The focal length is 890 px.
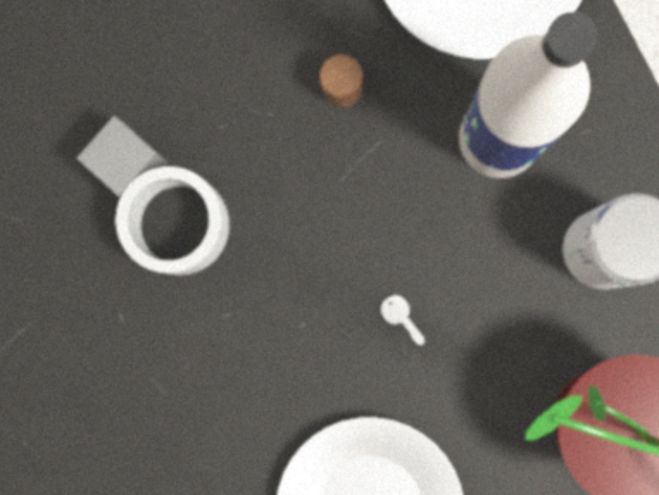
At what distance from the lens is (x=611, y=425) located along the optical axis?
2.342 ft

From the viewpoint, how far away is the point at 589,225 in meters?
0.748

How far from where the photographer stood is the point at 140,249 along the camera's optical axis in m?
0.817

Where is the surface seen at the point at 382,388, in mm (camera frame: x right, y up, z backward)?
(50, -134, -836)

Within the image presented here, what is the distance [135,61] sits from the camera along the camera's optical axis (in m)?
0.873

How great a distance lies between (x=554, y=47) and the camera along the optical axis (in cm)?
55.1

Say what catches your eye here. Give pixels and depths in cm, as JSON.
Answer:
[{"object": "key", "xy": [401, 316], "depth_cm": 83.8}, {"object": "cylinder", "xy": [340, 81], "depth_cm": 81.8}]

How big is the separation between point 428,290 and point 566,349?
14.0 centimetres

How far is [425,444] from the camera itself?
813 mm

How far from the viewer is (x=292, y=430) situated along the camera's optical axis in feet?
2.746

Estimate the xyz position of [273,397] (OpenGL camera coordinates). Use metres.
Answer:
(-0.053, -0.143, -0.840)

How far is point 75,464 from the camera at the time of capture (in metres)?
0.844
